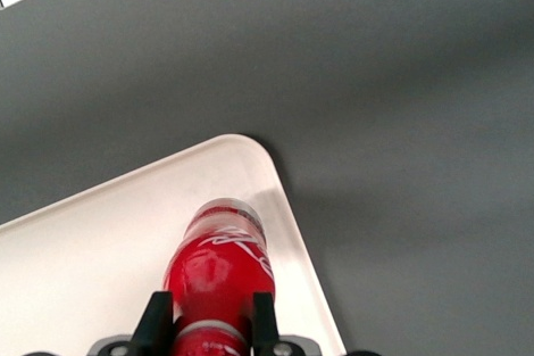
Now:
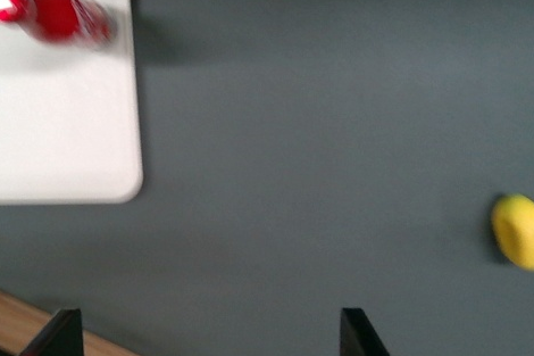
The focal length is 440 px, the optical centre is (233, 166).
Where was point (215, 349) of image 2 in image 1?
out of view
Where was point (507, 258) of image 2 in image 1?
out of view
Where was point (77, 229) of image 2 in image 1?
out of view
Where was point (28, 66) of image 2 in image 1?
hidden
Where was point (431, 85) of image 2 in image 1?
out of view
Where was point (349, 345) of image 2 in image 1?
on the gripper
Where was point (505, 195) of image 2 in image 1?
out of view
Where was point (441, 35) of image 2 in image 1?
out of view
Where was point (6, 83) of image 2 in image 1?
hidden
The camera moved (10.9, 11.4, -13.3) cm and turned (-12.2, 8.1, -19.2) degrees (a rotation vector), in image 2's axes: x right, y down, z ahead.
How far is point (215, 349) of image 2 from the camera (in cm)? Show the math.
In image 1: out of view, so can't triangulate
Depth by eye: about 55.1 cm
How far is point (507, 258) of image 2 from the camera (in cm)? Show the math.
In image 1: out of view, so can't triangulate
Depth by eye: about 51.9 cm
